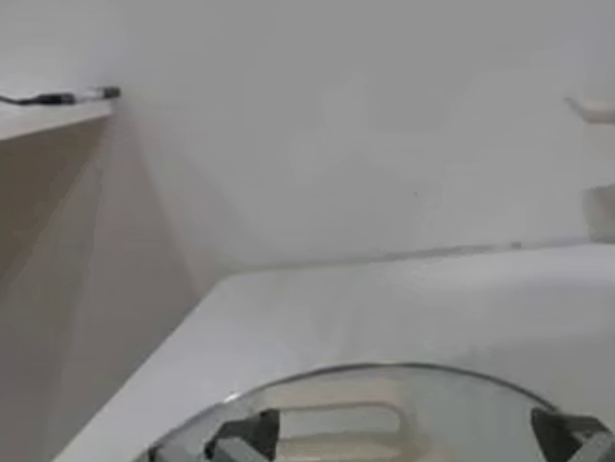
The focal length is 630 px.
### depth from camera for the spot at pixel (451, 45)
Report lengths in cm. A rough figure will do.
62 cm

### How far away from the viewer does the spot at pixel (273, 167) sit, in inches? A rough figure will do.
28 in

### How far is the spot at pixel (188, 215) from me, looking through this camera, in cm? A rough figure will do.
74 cm

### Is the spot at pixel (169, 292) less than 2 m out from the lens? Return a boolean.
true

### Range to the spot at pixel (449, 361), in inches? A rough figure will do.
18 in

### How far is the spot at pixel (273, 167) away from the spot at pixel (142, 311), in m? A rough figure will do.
0.25 m

